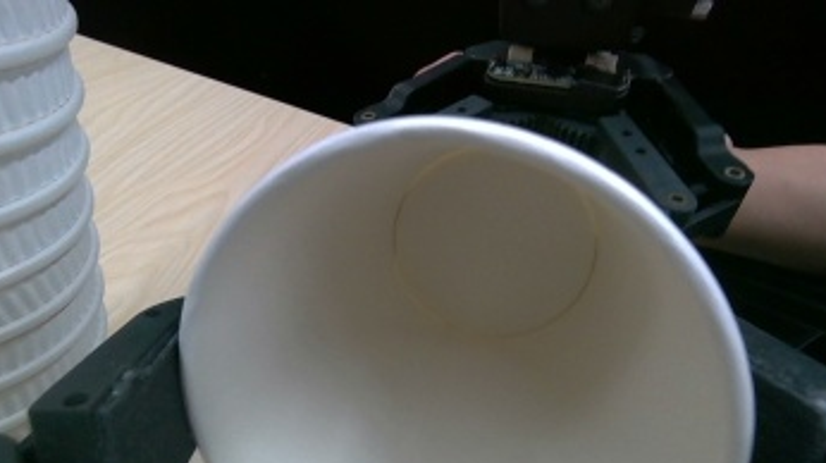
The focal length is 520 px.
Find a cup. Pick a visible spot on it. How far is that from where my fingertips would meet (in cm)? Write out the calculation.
Where the fingertips would meet: at (419, 321), depth ≈ 11.4 cm
Cup: at (466, 356), depth ≈ 11.7 cm
Ahead = object depth - fingertip depth = 11.7 - 11.4 = 0.3 cm
Right of the fingertips ≈ 1.1 cm
Down from the fingertips ≈ 0.8 cm
Distance = √(ahead² + right² + down²) = √(0.3² + 1.1² + 0.8²) = 1.4 cm
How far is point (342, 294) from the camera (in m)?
0.098
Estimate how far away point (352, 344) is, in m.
0.101
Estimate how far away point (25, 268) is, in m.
0.114
